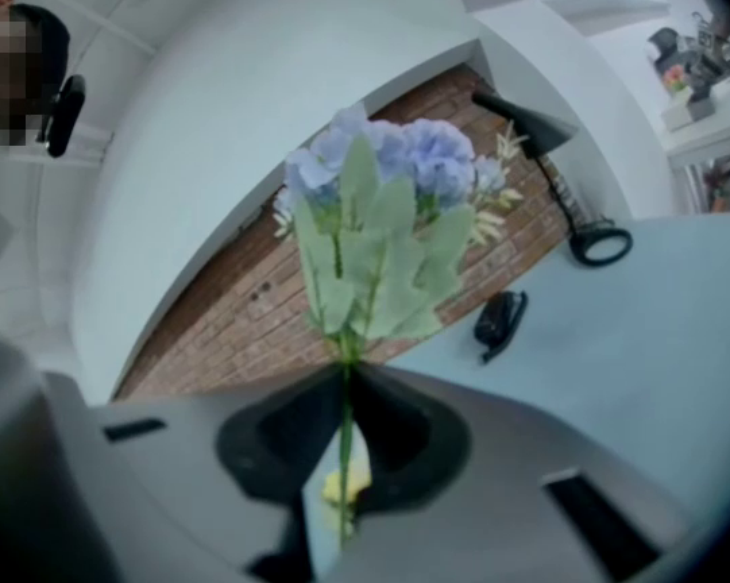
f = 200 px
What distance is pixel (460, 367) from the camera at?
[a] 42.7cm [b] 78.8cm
a
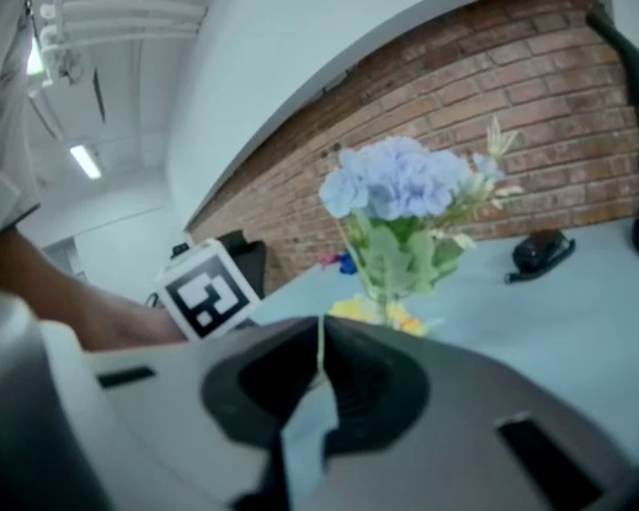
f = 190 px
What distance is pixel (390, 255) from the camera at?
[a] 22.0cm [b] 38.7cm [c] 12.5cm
c
